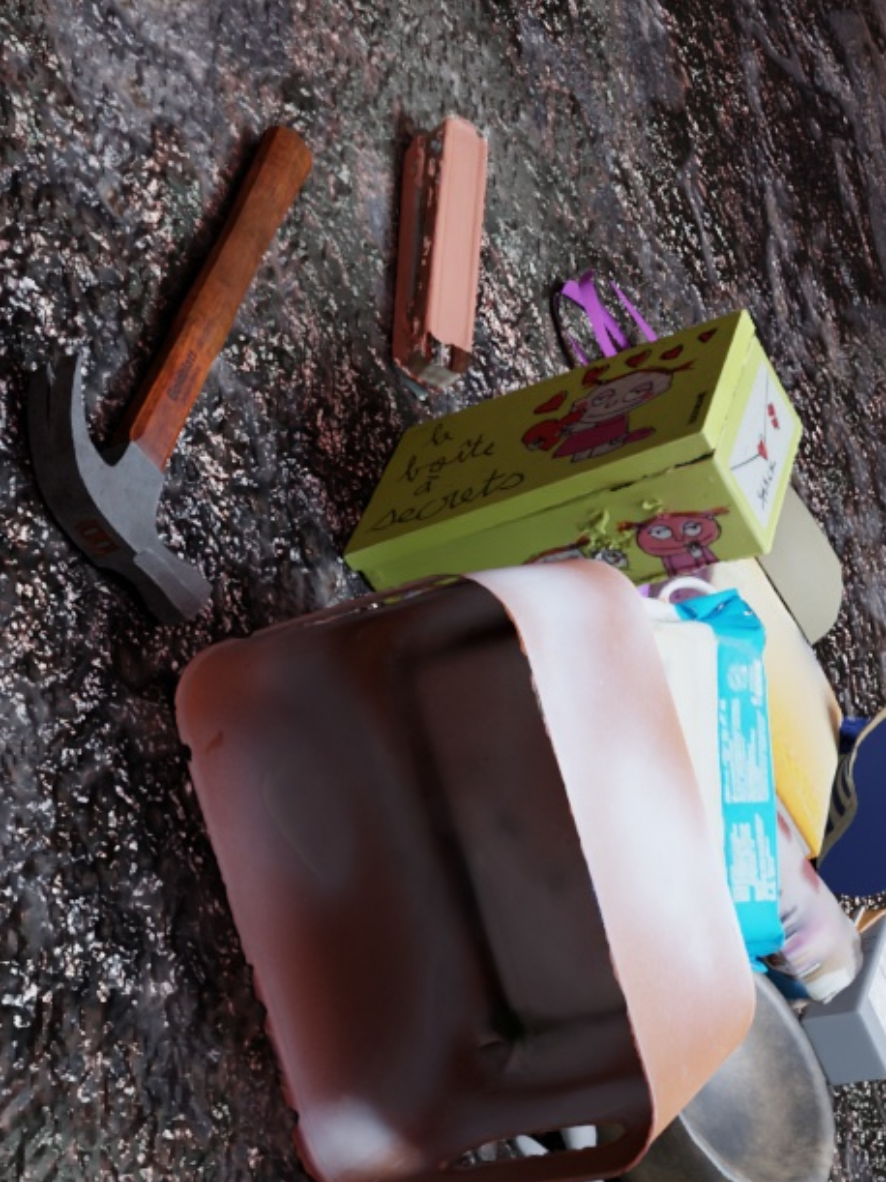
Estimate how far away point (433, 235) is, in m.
1.018
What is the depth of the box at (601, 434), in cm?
93.1
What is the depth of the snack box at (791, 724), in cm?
122.6
